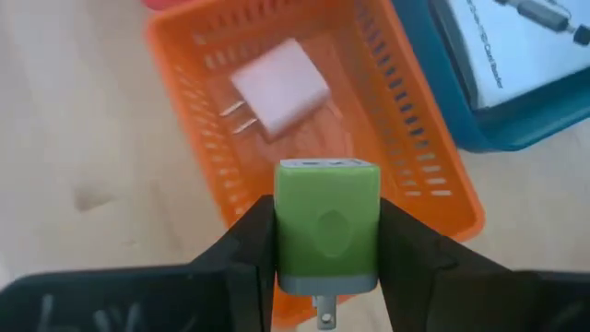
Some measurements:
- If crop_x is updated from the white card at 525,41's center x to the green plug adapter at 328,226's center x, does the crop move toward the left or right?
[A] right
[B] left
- B
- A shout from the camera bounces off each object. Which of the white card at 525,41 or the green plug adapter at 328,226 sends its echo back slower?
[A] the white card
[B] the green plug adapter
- A
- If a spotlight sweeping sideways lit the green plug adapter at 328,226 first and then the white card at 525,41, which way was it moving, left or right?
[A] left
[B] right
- B
